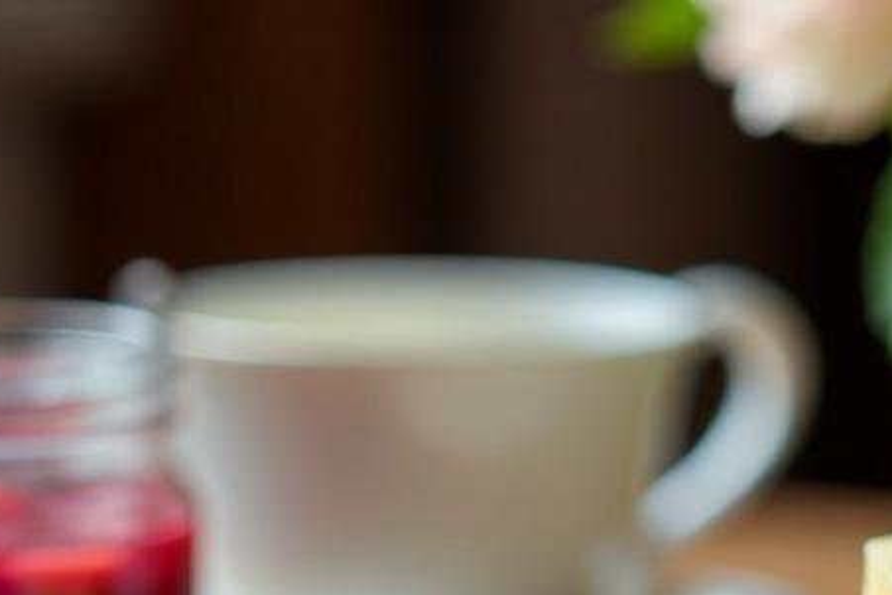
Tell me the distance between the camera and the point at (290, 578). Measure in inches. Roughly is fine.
~25 inches.
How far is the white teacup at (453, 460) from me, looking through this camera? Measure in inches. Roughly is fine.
~25 inches.
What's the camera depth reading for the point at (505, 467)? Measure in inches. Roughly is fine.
~25 inches.
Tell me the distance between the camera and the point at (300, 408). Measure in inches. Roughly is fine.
~25 inches.
